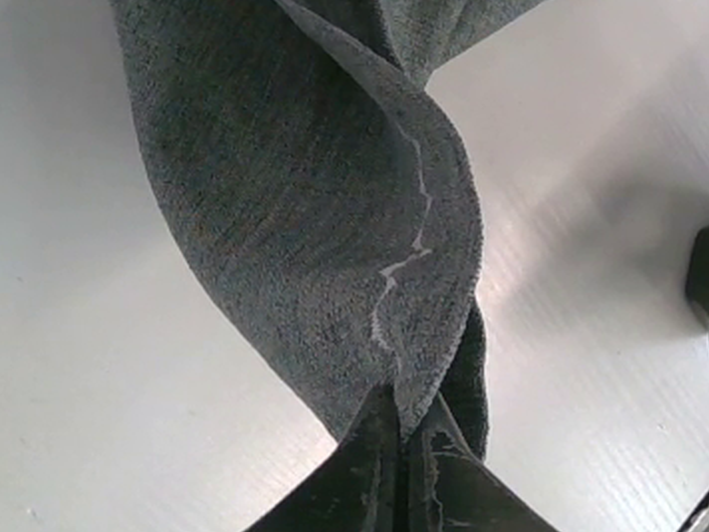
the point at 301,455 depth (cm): 29.6
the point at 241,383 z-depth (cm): 28.6
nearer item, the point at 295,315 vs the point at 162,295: point at 295,315
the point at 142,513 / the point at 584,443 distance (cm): 19.5
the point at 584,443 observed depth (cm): 34.7
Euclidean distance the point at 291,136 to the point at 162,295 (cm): 7.4
